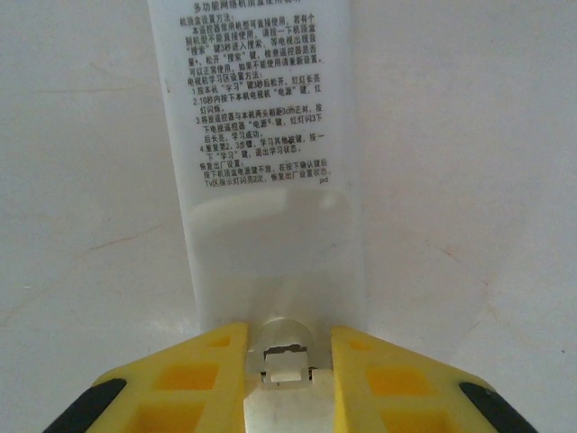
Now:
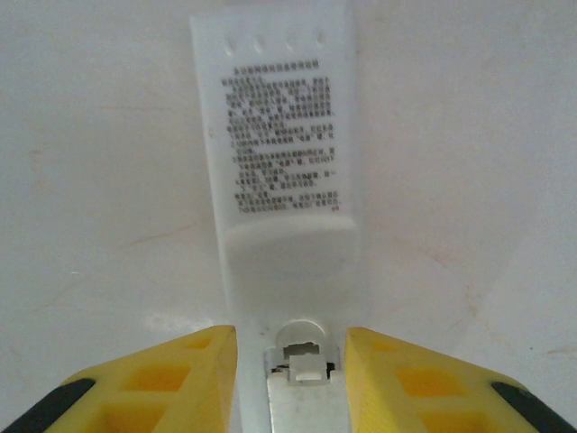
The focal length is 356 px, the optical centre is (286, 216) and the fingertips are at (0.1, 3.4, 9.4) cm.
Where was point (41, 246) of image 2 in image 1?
out of view
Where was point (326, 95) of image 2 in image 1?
[311, 36]
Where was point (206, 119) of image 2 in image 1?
[163, 69]
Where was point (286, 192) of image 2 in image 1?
[262, 160]
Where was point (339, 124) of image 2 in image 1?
[327, 74]
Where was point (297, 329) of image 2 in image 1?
[279, 329]
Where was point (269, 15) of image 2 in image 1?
out of view
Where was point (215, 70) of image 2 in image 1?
[170, 6]
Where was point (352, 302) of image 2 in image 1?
[347, 297]
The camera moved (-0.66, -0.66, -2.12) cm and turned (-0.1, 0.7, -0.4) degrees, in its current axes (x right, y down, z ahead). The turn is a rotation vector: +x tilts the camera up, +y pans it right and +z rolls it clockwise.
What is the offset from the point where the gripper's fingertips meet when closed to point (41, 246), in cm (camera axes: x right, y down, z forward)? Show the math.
Match in image 1: out of view, so can't triangulate
Estimated depth ≈ 13.0 cm
Right of the camera ≈ -9.1 cm
Down from the camera ≈ 1.1 cm
From the fingertips = (right, down, depth) - fingertips = (-9.1, 1.1, 13.0) - (0.1, 3.4, 9.4) = (-9.2, -2.3, 3.6) cm
Between the fingers? no
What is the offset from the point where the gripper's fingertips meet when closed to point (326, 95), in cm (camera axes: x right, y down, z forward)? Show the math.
Match in image 1: (311, 36)
Lens distortion: small
Without the rotation = (311, 36) rotated by (0.1, -0.7, 0.4) degrees = (308, 36)
Shift in y = 36 - 95 = -59 px
Pixels from centre = 36 - 216 = -180 px
Depth = (focal length * move down - pixels from centre * move ahead) / shift = (356 * (-0.66) - (-180) * (-2.12)) / (-59) = (-234.96 - 381.6) / (-59) = -616.56 / (-59) = 10.5 cm
Right of the camera = (x - centre x) * depth / focal length = (326 - 286) * 10.5 / 356 = 1.2 cm
Down from the camera = (y - centre y) * depth / focal length = (95 - 216) * 10.5 / 356 = -3.6 cm
From the fingertips = (right, down, depth) - fingertips = (1.2, -3.6, 10.5) - (0.1, 3.4, 9.4) = (1.1, -7.0, 1.1) cm
Between the fingers? no
